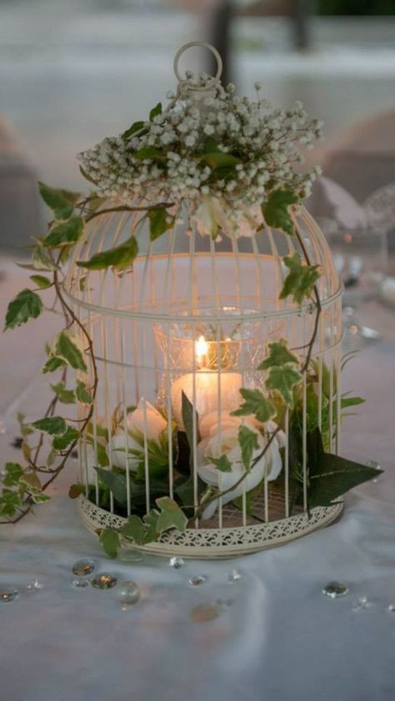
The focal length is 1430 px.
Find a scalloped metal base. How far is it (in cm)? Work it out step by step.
Location: (218, 538)
Opposite edges: (83, 523), (331, 523)
Apparent size = 331 - 83 = 248 px
Actual size: about 18.2 cm
Distance = focal length * actual size / apparent size = 1430 * 18.2 / 248 = 104.9 cm
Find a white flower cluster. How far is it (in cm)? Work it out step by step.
Location: (206, 152)
Opposite edges: (82, 167), (319, 137)
Apparent size = sqrt((319 - 82)^2 + (167 - 137)^2) = 239 px
Actual size: about 16.6 cm
Distance = focal length * actual size / apparent size = 1430 * 16.6 / 239 = 99.3 cm
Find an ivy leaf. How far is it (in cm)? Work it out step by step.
Location: (113, 257)
Opposite edges: (80, 267), (137, 247)
Apparent size = sqrt((137 - 80)^2 + (267 - 247)^2) = 60 px
Actual size: about 4.1 cm
Distance = focal length * actual size / apparent size = 1430 * 4.1 / 60 = 97.7 cm
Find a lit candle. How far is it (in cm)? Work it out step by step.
Location: (205, 388)
Opposite edges: (172, 412), (239, 373)
Apparent size = sqrt((239 - 172)^2 + (412 - 373)^2) = 78 px
Actual size: about 5.9 cm
Distance = focal length * actual size / apparent size = 1430 * 5.9 / 78 = 108.2 cm
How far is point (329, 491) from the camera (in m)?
1.068
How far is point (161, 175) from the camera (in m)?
1.002
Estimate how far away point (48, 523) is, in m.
1.103
